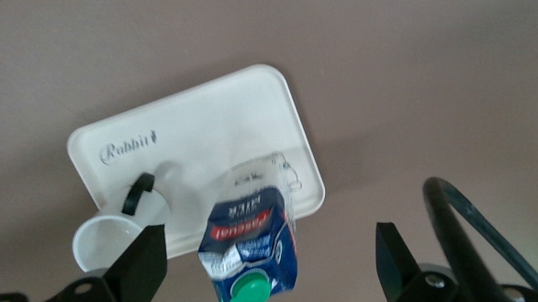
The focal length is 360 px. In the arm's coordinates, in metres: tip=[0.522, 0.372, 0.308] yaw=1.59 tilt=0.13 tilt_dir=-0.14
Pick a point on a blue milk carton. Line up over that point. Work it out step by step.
Blue milk carton: at (248, 245)
Where the gripper would land: (287, 89)
Offset right in the image ≈ -0.028 m
Offset up in the image ≈ -0.086 m
Image right, in the arm's axes = (cos(yaw), sin(yaw)) = (cos(1.59), sin(1.59)) = (-0.019, 1.000)
Image up, in the arm's axes = (-sin(yaw), cos(yaw)) = (-1.000, -0.019)
Move = offset right * image right + offset up * image up = -0.028 * (-0.019, 1.000) + (-0.086) * (-1.000, -0.019) = (0.087, -0.026) m
Target = tip + move = (0.522, 0.372) + (0.087, -0.026) = (0.609, 0.346) m
Length of the move = sqrt(0.087^2 + (-0.026)^2) = 0.091 m
Lined up to begin with (within 0.02 m)? 0.091 >= 0.02, so no
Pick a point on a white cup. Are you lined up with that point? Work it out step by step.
White cup: at (101, 240)
Where the gripper would land: (287, 89)
Offset right in the image ≈ -0.241 m
Offset up in the image ≈ -0.183 m
Image right, in the arm's axes = (cos(yaw), sin(yaw)) = (cos(1.59), sin(1.59)) = (-0.019, 1.000)
Image up, in the arm's axes = (-sin(yaw), cos(yaw)) = (-1.000, -0.019)
Move = offset right * image right + offset up * image up = -0.241 * (-0.019, 1.000) + (-0.183) * (-1.000, -0.019) = (0.188, -0.238) m
Target = tip + move = (0.522, 0.372) + (0.188, -0.238) = (0.710, 0.134) m
Length of the move = sqrt(0.188^2 + (-0.238)^2) = 0.303 m
Lined up (within 0.02 m)? 0.303 >= 0.02, so no
